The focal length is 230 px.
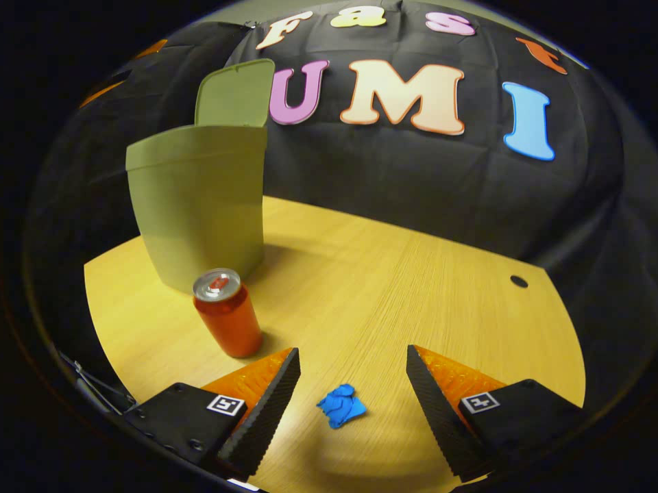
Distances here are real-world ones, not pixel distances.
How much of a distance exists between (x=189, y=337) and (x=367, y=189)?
2.086 feet

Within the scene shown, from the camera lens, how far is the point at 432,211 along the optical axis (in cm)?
60.0

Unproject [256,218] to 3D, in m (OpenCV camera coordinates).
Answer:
(-0.135, -0.060, 0.389)

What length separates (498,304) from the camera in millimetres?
344

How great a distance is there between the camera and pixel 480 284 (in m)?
0.410

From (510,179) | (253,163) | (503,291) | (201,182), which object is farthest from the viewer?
(510,179)

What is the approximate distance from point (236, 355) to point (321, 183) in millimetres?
639

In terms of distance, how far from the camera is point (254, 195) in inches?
14.24

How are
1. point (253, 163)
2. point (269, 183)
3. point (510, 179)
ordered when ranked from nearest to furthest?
point (253, 163), point (510, 179), point (269, 183)

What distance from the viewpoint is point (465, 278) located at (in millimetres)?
434

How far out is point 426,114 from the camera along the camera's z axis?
0.471 meters

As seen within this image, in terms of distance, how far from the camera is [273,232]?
592 mm

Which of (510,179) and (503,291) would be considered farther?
(510,179)

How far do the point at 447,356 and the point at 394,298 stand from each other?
158 mm

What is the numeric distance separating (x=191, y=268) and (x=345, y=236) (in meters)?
0.402

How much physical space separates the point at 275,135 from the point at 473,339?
2.944 ft

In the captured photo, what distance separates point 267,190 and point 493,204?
2.672 ft

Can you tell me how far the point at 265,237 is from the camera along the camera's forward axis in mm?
563

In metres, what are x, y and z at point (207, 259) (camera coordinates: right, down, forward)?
(-0.177, 0.019, 0.281)

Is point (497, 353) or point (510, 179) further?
point (510, 179)

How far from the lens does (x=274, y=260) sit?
0.470 m

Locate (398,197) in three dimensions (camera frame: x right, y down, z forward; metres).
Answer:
(0.210, -0.172, 0.630)

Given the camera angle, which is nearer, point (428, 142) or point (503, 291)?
point (503, 291)
